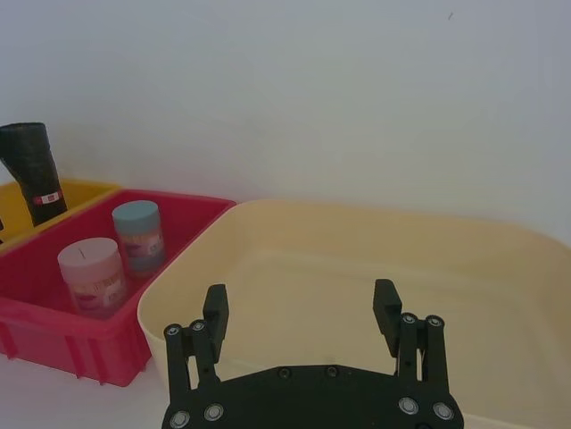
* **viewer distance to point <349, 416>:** 0.10 m
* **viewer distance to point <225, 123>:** 0.43 m
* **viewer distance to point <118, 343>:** 0.26 m
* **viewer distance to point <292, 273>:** 0.42 m
